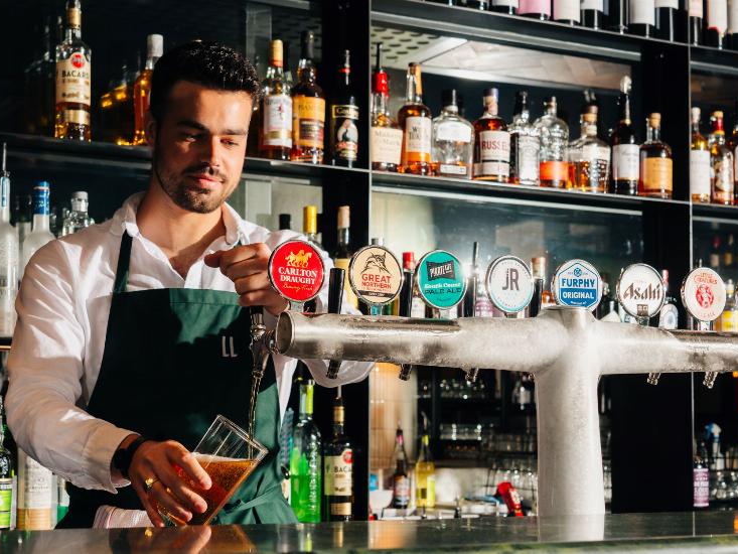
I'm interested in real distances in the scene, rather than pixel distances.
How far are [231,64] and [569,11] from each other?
4.36 ft

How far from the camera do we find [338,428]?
2.55 meters

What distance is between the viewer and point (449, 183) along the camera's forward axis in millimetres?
2870

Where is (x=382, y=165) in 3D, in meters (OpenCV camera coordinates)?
(0.03, -0.29, 2.71)

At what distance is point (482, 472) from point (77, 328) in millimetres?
2032

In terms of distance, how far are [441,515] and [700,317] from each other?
6.52ft

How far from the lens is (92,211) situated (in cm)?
270

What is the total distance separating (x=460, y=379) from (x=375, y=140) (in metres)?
1.21

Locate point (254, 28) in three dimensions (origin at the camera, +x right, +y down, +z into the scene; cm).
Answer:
(-32, -70, 287)

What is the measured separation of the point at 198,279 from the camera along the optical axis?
2.04 metres

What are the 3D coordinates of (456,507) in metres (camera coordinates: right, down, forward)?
(0.28, 0.73, 3.27)

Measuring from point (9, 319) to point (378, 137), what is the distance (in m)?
1.04

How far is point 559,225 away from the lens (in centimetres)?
345

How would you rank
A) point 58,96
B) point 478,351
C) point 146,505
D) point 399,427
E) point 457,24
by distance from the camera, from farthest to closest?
point 399,427 → point 457,24 → point 58,96 → point 146,505 → point 478,351

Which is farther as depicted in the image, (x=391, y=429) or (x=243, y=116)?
(x=391, y=429)

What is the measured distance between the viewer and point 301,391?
2.59 metres

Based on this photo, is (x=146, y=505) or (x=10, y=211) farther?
(x=10, y=211)

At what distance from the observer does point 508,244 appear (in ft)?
11.1

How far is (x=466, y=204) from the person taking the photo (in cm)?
334

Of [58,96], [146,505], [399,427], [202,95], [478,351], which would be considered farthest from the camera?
[399,427]

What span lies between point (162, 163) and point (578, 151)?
1.48 m

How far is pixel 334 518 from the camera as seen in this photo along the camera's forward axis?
253 centimetres

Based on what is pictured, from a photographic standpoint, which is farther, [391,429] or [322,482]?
[391,429]
